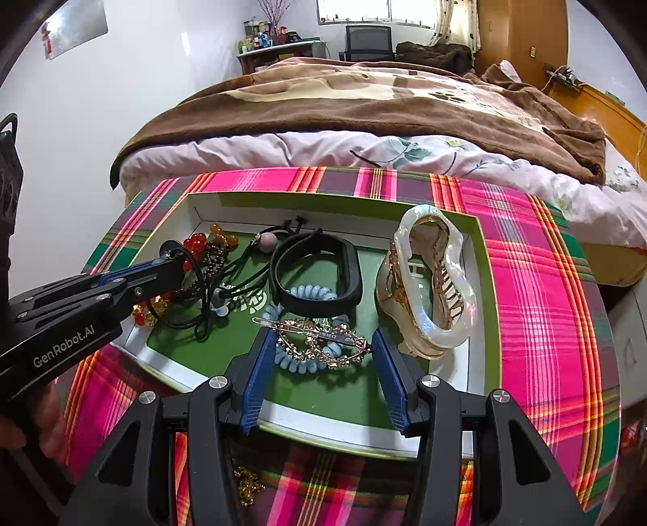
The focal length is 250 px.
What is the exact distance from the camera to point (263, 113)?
532mm

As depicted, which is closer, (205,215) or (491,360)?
(491,360)

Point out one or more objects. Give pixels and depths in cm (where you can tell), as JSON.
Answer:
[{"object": "gold rhinestone hair clip", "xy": [319, 342], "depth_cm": 13.4}, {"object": "black band", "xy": [316, 278]}, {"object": "white box", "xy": [483, 259], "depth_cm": 12.7}, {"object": "blue coil tie", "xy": [301, 368]}, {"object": "gold chain", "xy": [246, 486]}]

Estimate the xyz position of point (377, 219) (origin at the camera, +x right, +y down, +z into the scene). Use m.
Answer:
(0.039, -0.036, 0.168)

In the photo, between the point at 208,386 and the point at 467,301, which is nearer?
the point at 208,386

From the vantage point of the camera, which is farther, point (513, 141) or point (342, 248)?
point (513, 141)

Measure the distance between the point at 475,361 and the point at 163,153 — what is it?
66.3 cm

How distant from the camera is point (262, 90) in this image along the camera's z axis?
607 millimetres

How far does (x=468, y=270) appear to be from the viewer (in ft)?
0.481

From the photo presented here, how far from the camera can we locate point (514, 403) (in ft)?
0.185

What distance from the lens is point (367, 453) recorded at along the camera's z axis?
7.5 centimetres

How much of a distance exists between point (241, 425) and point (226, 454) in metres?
0.013

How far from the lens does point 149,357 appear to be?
0.454 ft

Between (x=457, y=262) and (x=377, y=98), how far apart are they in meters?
0.675

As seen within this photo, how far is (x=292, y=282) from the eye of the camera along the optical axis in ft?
0.548

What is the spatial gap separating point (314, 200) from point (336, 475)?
174mm

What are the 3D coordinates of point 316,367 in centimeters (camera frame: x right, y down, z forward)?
(-0.3, 5.1, 12.5)

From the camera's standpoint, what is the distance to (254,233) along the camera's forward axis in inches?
7.85
